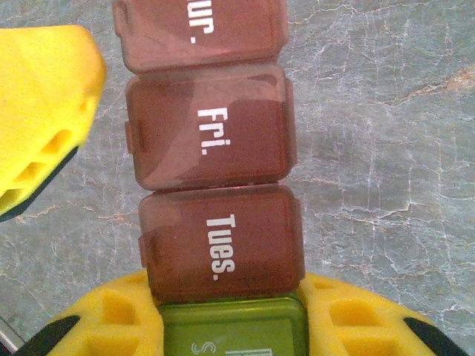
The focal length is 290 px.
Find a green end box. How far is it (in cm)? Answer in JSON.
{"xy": [263, 326], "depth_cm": 6.0}
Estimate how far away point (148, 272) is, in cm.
7.3
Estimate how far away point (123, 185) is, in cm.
26.2
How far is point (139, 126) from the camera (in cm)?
7.0
